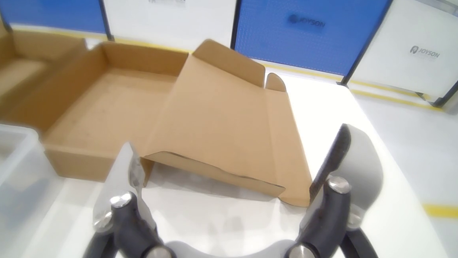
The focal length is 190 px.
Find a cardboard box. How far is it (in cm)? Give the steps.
Position in the image: (203, 113)
Edges: (30, 94), (296, 128)
Span in the image = sqrt((296 - 30)**2 + (128 - 94)**2) = 268 px
True span ~ 48.3 cm
Depth = focal length * true span / span in the image = 190 * 48.3 / 268 = 34.2 cm
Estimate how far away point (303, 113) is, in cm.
46.4
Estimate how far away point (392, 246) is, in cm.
26.6
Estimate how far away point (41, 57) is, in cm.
45.7
